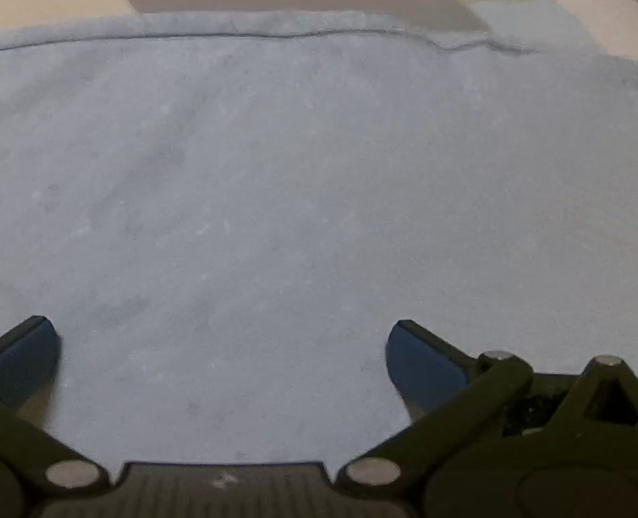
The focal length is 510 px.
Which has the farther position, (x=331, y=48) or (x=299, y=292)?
(x=331, y=48)

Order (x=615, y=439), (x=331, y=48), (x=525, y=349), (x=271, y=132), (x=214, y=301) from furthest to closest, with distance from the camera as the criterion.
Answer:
1. (x=331, y=48)
2. (x=271, y=132)
3. (x=525, y=349)
4. (x=214, y=301)
5. (x=615, y=439)

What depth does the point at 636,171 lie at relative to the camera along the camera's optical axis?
27.4 centimetres

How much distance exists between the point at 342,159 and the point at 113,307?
4.29 inches

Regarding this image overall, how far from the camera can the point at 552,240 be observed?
0.215 m

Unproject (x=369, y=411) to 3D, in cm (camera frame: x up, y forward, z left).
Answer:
(-4.6, 15.2, -1.6)

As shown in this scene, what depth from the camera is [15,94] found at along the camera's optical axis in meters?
0.181

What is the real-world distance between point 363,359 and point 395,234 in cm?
5.3

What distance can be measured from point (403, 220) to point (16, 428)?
158 mm

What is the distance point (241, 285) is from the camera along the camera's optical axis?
6.46 inches

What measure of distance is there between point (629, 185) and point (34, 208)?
306mm

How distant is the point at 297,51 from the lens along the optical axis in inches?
9.49

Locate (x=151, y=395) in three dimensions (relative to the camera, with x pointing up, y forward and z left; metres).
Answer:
(-0.040, 0.137, 0.046)

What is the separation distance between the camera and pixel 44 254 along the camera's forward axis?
149mm

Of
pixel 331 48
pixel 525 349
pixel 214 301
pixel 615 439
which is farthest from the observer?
pixel 331 48

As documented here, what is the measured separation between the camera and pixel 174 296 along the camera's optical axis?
15.6cm

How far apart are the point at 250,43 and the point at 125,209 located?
119 millimetres

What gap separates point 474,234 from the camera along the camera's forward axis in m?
0.204

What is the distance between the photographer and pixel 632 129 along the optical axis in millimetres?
301

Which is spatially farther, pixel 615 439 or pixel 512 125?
pixel 512 125

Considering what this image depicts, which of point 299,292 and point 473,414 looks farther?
point 299,292

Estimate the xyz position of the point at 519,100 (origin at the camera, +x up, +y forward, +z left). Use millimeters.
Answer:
(86, 268, -118)

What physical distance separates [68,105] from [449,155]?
169 millimetres
